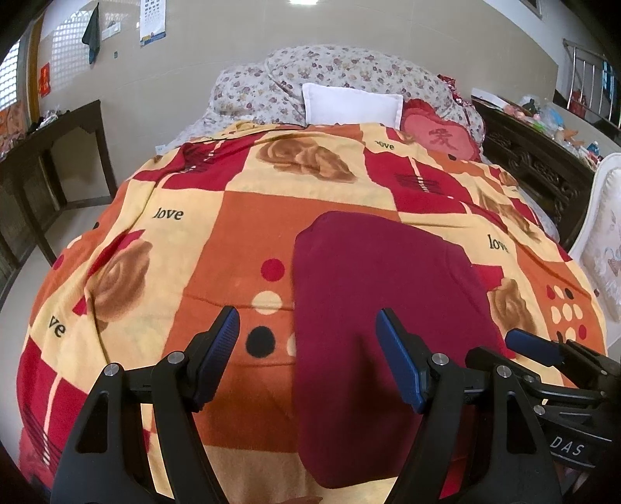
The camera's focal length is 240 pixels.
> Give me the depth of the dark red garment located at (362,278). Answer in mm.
Roughly 192 millimetres.
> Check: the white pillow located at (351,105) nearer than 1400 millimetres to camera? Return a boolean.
True
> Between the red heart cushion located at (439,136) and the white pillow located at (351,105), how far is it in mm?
Roughly 386 millimetres.
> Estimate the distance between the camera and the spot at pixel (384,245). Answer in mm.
Roughly 219 millimetres.
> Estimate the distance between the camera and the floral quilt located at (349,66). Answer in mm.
Roughly 763 millimetres.
